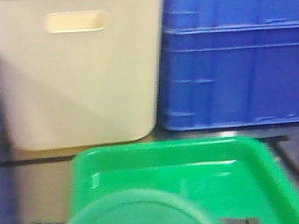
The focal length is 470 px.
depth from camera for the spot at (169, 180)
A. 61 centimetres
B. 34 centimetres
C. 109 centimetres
A
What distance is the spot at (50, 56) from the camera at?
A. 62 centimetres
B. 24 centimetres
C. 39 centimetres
A
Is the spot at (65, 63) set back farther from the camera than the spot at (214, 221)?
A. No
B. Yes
B
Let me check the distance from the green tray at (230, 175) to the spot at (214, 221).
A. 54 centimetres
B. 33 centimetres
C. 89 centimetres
A
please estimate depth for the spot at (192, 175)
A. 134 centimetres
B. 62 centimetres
B
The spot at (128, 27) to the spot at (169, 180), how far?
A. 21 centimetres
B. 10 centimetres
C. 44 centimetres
A
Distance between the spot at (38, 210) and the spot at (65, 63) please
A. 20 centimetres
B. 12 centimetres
A
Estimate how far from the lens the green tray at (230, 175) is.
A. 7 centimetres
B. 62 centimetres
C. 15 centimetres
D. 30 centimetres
B
